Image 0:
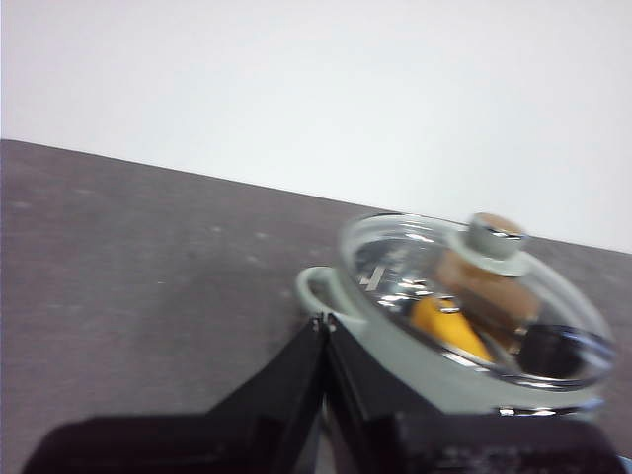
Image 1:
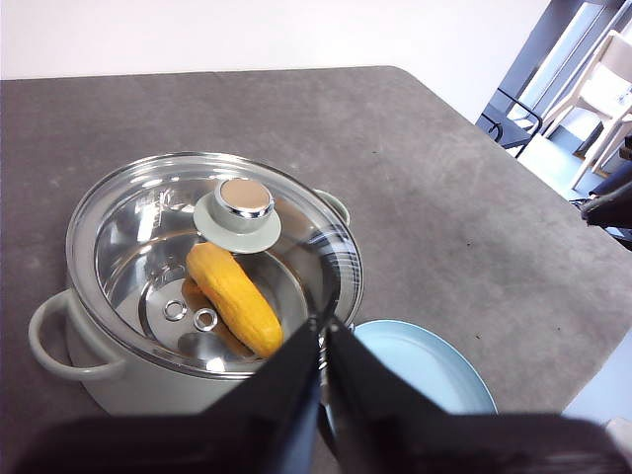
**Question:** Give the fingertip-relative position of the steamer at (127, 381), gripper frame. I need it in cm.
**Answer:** 13.4 cm left, then 13.0 cm down, then 14.1 cm forward

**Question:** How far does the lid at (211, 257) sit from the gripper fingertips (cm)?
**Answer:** 31.1 cm

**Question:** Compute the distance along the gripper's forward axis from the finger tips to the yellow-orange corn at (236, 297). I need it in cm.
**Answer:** 24.8 cm

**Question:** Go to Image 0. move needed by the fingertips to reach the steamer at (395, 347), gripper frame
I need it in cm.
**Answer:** 4.9 cm right, then 10.3 cm down, then 14.2 cm forward

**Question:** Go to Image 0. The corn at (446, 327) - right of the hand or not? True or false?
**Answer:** true

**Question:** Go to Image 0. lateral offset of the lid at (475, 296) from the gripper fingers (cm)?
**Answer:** 13.5 cm right

